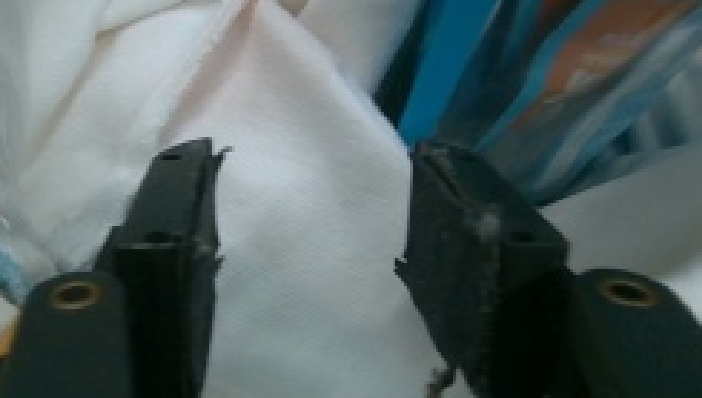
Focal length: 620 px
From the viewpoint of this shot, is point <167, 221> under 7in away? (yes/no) Yes
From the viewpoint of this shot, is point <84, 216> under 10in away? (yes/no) Yes
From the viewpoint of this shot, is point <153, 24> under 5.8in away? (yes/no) No
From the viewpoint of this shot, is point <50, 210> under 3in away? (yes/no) No
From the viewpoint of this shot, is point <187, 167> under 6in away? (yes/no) Yes
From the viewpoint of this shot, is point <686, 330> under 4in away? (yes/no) Yes
